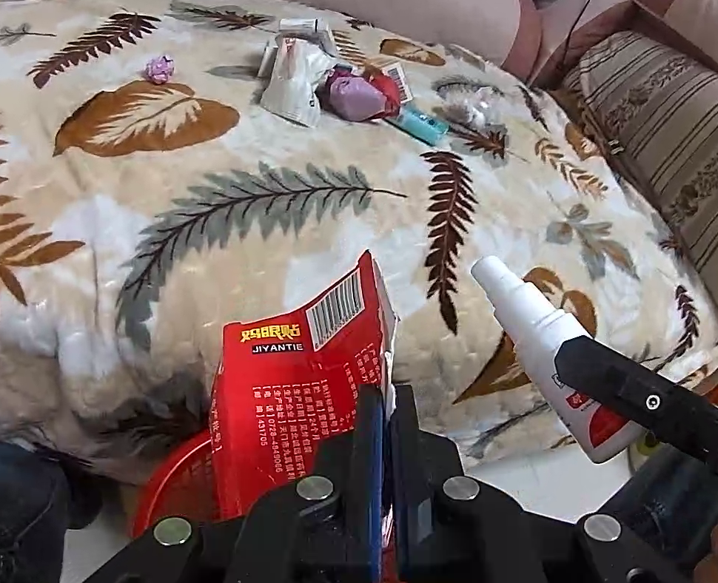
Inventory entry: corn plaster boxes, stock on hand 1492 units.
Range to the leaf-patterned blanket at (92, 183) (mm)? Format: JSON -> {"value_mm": 244}
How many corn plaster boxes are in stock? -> There are 1492 units in stock.
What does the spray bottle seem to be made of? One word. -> Plastic
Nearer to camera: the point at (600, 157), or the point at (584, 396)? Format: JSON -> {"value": "point at (584, 396)"}
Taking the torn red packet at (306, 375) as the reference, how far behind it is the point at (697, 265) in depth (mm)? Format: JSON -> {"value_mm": 440}
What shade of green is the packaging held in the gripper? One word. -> Red
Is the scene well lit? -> Yes, the scene is brightly and fairly evenly lit.
